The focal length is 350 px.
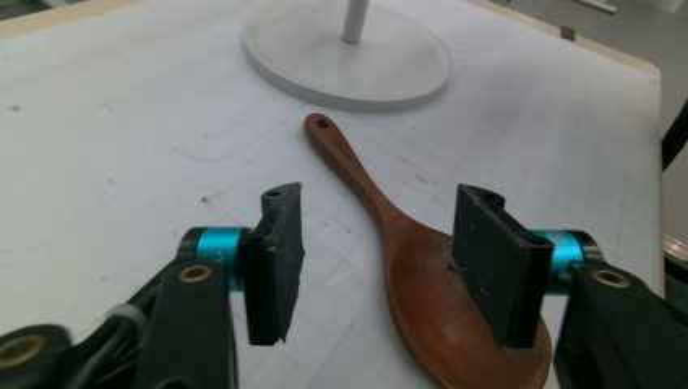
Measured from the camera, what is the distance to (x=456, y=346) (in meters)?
0.170

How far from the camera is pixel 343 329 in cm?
17.5

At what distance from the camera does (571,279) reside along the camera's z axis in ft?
0.234

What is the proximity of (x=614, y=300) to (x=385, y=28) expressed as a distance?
37.4 cm

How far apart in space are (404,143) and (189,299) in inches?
9.31

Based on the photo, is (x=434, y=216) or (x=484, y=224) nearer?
(x=484, y=224)

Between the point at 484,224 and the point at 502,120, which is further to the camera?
the point at 502,120

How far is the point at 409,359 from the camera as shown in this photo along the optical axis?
171 millimetres

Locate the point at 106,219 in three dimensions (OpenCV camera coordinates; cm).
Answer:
(-13.2, 1.4, 19.4)

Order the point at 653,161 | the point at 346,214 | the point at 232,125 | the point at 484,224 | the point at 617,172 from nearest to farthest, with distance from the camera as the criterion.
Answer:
the point at 484,224, the point at 346,214, the point at 232,125, the point at 617,172, the point at 653,161

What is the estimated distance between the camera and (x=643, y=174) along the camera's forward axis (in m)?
0.302

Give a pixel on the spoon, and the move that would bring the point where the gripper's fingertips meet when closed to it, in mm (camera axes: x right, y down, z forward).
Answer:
(422, 274), offset (32, 36, 75)

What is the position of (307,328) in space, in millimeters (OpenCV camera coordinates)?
(-18, 66, 173)

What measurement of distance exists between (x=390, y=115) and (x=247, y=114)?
0.382 ft

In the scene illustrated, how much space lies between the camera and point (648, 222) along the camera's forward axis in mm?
262

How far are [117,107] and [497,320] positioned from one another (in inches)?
11.01

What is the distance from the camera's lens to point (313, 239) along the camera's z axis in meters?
0.207

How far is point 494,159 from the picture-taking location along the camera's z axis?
282 mm
